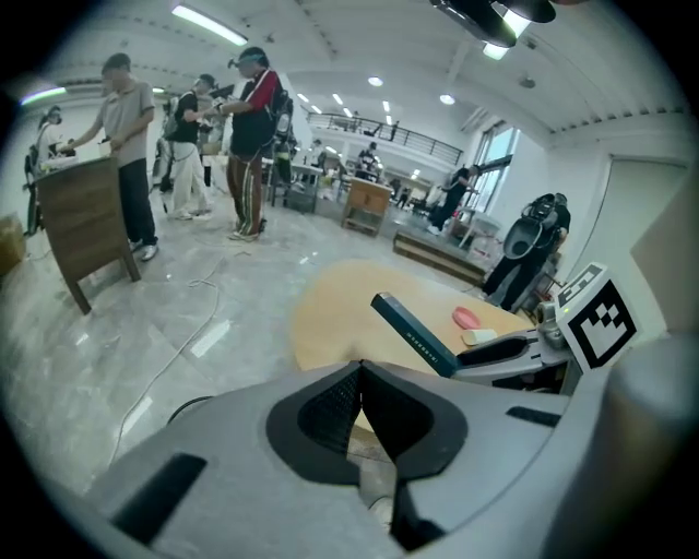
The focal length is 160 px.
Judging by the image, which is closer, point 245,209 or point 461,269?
point 245,209

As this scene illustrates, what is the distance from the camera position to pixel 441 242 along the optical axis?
2.60 m

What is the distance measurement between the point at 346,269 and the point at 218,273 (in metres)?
0.96

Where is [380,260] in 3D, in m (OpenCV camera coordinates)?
(0.275, -0.222, 1.806)

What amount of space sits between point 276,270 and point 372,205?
5.509 ft

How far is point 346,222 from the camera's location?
8.355 ft

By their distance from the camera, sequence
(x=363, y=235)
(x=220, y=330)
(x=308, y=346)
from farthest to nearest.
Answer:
(x=363, y=235) > (x=220, y=330) > (x=308, y=346)

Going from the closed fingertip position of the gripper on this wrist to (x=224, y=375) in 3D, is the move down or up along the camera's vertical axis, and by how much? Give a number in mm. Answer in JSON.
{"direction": "down", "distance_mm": 303}

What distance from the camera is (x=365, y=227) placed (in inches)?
97.30

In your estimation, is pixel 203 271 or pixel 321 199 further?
pixel 321 199

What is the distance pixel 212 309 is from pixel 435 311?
38.30 inches

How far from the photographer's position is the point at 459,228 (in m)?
3.37

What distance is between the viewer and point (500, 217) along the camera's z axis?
8.103 ft

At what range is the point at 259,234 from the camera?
59.07 inches

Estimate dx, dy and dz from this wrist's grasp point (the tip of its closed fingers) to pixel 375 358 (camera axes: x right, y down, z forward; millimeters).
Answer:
(22, 70, 134)

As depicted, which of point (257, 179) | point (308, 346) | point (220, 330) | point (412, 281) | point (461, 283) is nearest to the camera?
point (308, 346)

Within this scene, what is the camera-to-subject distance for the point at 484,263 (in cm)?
222.8

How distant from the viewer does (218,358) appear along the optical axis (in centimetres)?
51.3

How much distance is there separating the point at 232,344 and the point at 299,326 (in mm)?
580

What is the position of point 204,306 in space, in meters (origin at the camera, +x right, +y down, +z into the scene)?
(-0.776, 0.133, 0.672)

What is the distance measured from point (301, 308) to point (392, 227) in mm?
2600

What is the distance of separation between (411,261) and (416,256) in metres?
0.13

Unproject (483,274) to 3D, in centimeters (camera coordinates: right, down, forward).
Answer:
(201.3, -9.2, 223.9)

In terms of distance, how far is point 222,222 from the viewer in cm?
152.8

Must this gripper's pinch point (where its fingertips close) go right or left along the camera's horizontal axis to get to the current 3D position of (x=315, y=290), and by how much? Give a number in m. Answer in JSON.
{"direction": "left", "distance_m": 0.094}

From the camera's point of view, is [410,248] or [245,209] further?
[410,248]

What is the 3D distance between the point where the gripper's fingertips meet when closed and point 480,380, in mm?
123
